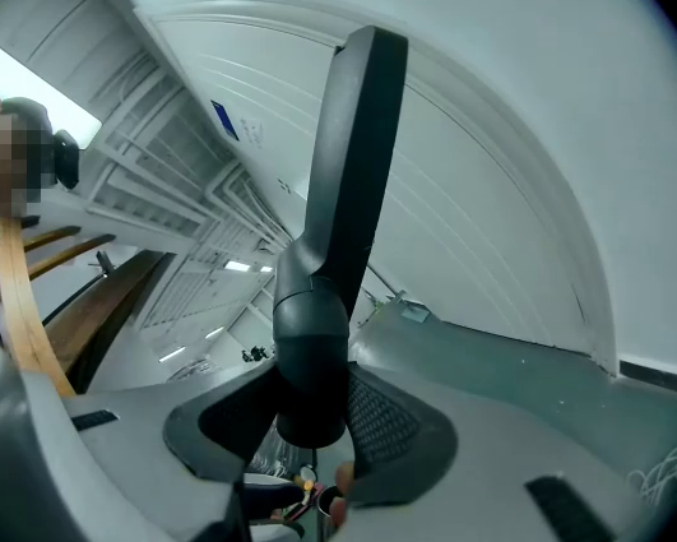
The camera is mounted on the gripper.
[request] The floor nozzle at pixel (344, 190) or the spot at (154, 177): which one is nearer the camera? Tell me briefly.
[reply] The floor nozzle at pixel (344, 190) is closer to the camera.
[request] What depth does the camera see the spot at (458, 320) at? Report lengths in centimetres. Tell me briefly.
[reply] Estimated at 97.4 centimetres.
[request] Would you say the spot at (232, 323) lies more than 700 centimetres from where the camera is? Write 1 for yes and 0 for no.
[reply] 0
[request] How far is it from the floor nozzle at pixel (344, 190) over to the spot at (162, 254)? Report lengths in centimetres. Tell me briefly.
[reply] My estimate is 255.0 centimetres.
